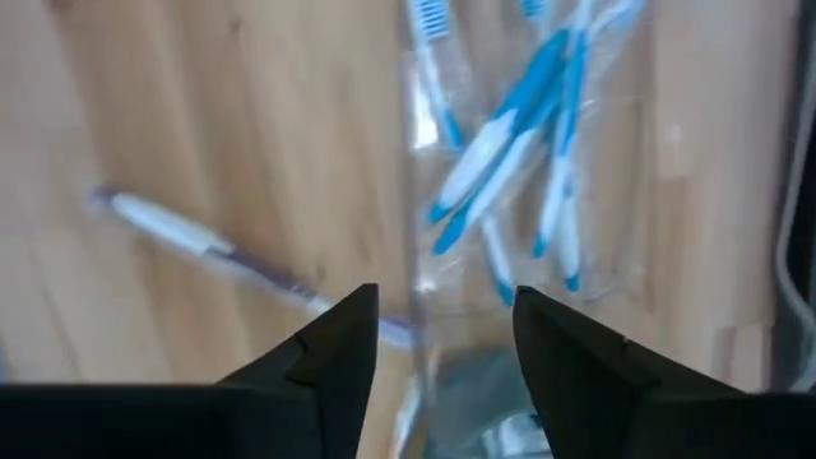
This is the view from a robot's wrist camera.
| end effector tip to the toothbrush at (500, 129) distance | 14.3 centimetres |
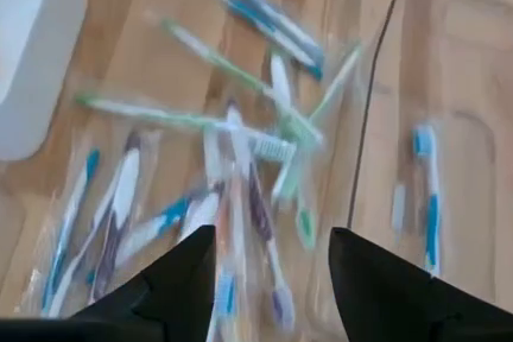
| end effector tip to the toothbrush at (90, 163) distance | 22.7 centimetres |
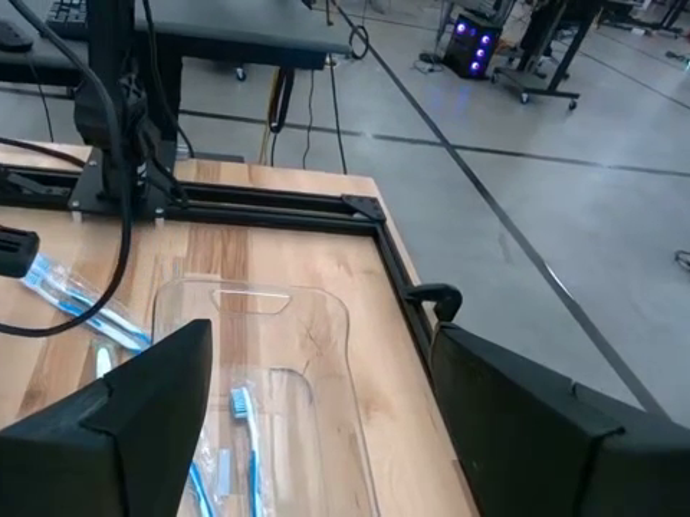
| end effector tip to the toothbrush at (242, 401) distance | 35.7 centimetres |
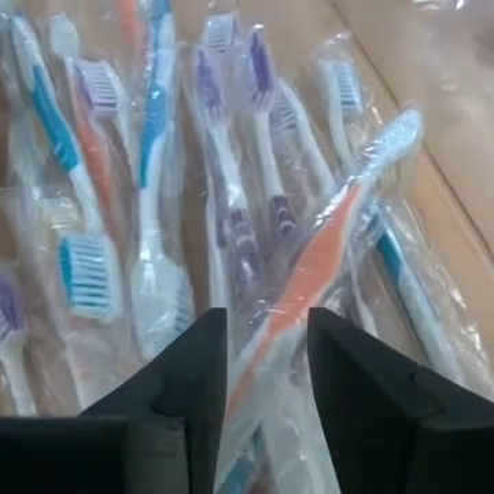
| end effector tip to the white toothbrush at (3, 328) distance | 10.3 centimetres |
